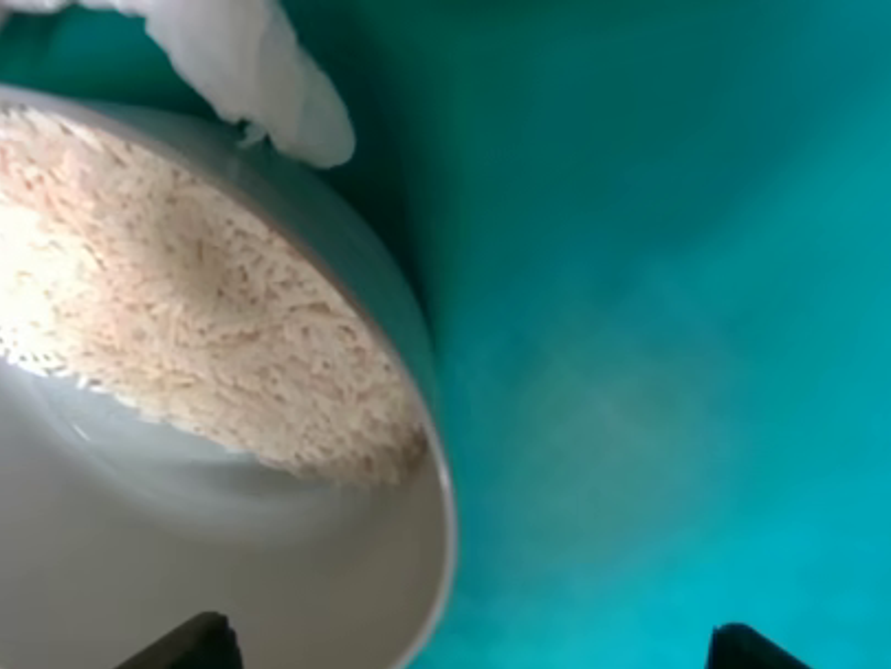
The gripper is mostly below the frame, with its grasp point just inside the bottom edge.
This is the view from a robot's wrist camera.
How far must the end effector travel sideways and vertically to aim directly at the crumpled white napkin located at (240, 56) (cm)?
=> 2.9 to the left; 7.1 up
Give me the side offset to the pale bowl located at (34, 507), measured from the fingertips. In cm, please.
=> 9.2 to the left
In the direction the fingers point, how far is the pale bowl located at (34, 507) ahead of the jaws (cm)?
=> 5.3
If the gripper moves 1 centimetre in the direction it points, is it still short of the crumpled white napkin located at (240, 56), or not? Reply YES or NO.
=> YES
